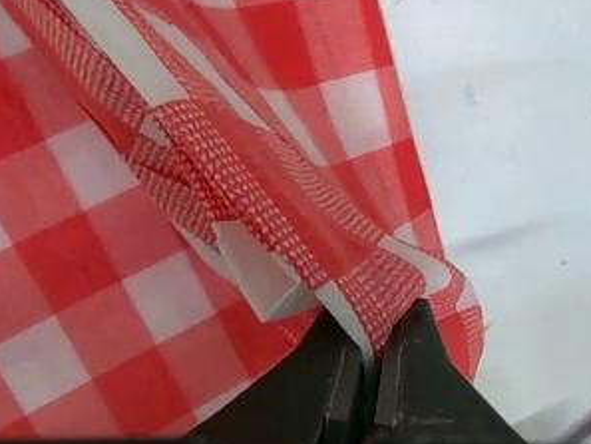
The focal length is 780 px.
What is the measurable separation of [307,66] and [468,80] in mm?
112

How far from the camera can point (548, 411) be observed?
1.776 ft

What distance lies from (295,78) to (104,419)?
0.560 feet

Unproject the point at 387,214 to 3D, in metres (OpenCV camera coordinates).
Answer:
(0.048, -0.004, 0.404)

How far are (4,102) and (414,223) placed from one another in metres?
0.21

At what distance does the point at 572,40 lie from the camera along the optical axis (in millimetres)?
469

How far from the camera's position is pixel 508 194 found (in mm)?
467

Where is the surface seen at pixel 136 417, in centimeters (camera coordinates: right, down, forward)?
(-6.8, 8.5, 35.3)

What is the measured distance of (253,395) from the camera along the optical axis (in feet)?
0.31

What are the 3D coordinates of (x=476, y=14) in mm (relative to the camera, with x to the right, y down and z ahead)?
(100, -114, 420)

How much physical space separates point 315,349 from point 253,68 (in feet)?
0.83

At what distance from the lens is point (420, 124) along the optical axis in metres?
0.42

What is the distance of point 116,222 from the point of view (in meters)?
0.33

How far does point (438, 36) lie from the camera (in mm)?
409

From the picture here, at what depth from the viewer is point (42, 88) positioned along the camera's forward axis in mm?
308

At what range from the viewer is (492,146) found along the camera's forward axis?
450mm

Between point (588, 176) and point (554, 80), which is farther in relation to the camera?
point (588, 176)

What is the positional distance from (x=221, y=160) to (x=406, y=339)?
0.199 feet

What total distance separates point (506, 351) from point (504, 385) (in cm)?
2.5
